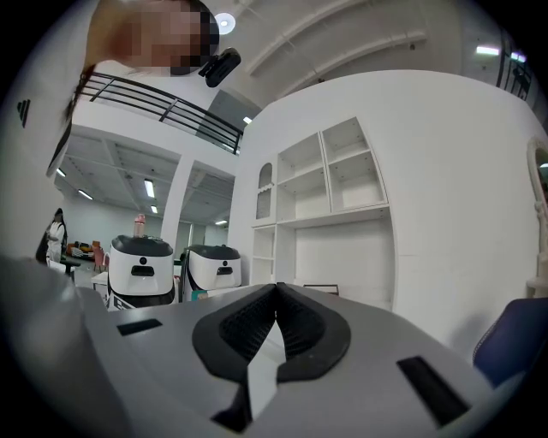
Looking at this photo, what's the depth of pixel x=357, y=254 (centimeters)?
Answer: about 71.4 centimeters
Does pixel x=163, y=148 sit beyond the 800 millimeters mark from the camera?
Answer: yep
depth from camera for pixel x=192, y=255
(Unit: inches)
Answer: about 43.0 inches
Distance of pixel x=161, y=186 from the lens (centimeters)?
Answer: about 266.5 centimeters
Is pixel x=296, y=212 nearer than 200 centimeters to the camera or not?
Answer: yep
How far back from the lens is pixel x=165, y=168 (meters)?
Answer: about 2.154 meters
